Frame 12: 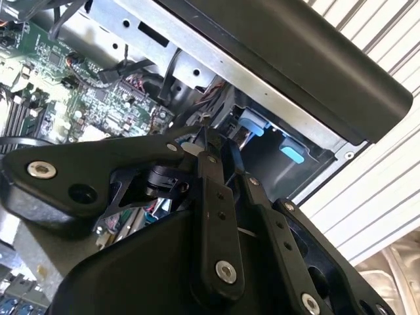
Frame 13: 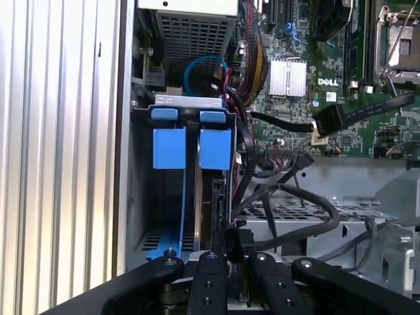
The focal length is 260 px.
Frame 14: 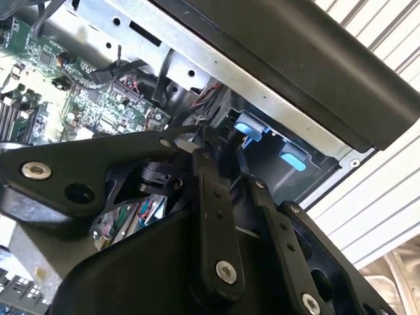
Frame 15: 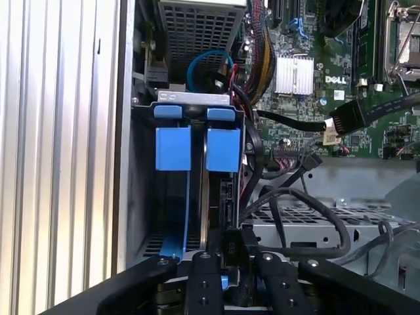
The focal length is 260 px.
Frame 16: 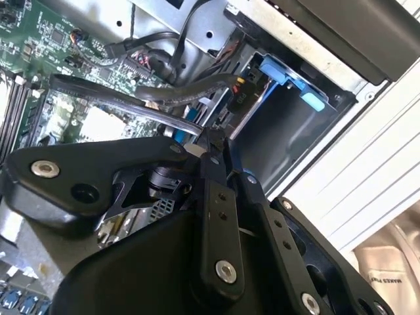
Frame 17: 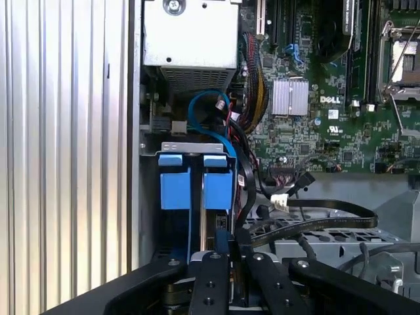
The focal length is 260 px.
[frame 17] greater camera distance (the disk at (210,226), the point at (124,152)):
The point at (124,152).
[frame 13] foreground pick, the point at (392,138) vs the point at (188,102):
The point at (188,102).
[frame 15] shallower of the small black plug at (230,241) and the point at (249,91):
The small black plug at (230,241).
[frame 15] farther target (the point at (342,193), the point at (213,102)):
The point at (342,193).
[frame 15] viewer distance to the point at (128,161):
14.4 cm.
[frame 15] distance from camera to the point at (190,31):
18.1 cm.
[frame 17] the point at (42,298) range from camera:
34.2 cm.
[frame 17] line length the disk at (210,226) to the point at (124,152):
19.0 cm.
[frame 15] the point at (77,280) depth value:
30.4 cm.
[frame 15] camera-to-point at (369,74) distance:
28.2 cm.
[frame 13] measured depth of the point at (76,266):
31.6 cm.
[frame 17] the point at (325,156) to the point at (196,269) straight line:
26.8 cm.
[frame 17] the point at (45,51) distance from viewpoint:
32.5 cm.
